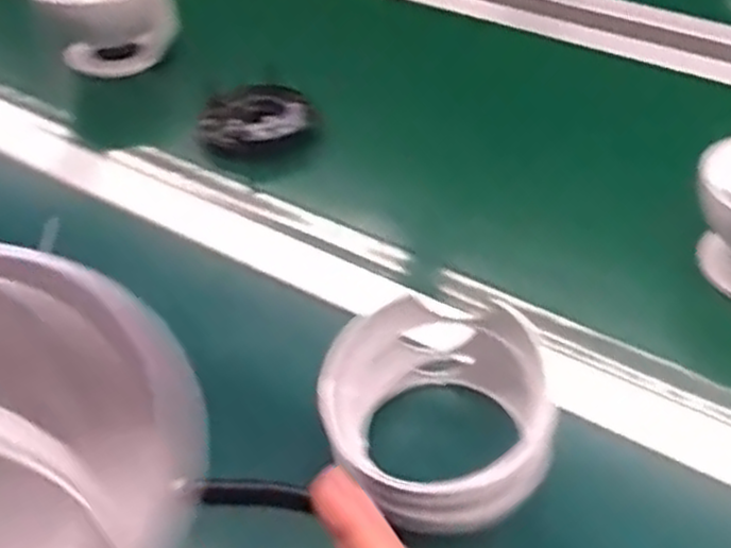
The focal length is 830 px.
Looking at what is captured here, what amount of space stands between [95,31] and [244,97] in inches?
7.00

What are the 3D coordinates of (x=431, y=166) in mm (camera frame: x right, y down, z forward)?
(77, -125, 954)

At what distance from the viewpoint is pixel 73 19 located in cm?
78.8

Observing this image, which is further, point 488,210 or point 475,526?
point 488,210

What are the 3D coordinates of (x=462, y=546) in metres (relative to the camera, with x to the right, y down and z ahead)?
(0.050, 0.140, 0.420)

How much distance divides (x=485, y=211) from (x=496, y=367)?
1.595 feet

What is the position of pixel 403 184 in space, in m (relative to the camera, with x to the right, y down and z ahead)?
(0.045, -0.105, 0.962)

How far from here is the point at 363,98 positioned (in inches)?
36.95

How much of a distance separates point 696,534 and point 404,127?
624 millimetres

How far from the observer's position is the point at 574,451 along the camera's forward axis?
0.441 m

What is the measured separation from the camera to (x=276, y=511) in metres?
0.453

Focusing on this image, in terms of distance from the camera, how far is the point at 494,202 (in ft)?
3.159

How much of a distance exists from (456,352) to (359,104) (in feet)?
1.683

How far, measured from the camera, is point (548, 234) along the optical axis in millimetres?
972

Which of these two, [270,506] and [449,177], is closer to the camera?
[270,506]

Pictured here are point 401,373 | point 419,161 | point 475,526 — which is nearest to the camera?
point 475,526

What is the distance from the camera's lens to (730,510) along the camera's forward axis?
43.2 cm

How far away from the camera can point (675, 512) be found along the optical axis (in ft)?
1.404

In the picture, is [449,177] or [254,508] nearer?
[254,508]

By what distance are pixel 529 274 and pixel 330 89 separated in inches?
12.54

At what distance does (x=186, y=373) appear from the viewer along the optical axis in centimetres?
25.4

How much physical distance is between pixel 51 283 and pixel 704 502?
13.91 inches

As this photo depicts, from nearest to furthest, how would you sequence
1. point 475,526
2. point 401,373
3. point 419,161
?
point 475,526
point 401,373
point 419,161
